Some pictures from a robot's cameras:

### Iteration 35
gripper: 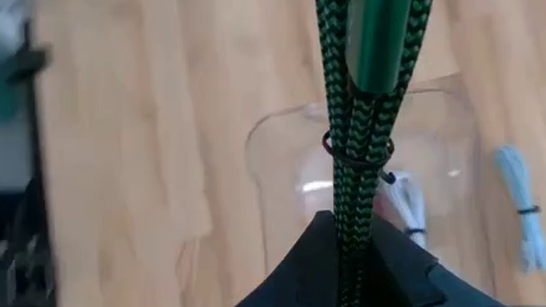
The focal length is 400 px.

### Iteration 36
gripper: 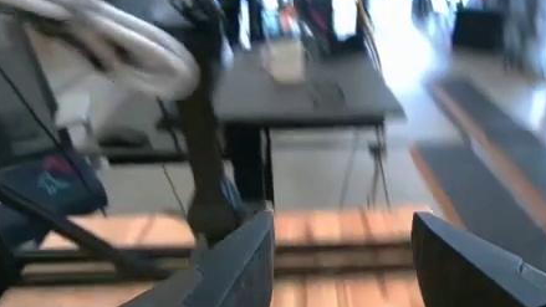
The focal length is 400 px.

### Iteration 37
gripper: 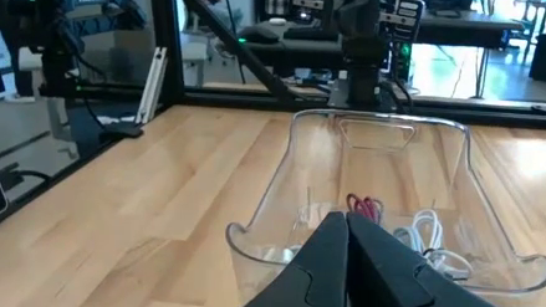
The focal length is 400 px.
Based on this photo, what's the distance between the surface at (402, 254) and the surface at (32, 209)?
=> 476 millimetres
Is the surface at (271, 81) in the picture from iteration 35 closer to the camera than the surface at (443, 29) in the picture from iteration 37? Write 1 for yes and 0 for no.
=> 1
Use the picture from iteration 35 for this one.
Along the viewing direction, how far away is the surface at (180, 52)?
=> 466 millimetres
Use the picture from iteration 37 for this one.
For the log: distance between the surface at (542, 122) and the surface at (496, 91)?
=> 4195 millimetres
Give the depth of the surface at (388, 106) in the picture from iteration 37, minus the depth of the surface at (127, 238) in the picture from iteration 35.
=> 263 millimetres
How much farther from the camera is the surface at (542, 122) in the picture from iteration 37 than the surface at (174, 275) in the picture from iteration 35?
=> 248 millimetres
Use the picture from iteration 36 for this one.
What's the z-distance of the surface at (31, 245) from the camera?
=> 776 millimetres
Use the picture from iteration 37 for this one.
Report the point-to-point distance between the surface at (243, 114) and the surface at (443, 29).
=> 596 millimetres
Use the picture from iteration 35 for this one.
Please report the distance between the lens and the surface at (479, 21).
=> 371 millimetres
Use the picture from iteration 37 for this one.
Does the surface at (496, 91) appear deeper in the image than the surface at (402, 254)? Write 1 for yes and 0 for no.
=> 1
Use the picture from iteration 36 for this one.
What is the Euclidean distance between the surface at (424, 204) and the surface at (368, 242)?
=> 1708 millimetres
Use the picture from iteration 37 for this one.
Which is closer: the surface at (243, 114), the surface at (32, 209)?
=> The surface at (32, 209)
